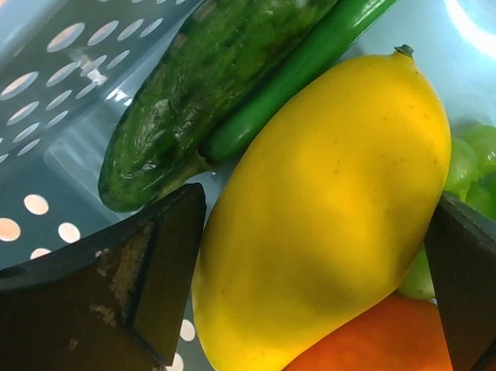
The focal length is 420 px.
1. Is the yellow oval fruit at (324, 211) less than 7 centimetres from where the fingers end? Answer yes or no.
Yes.
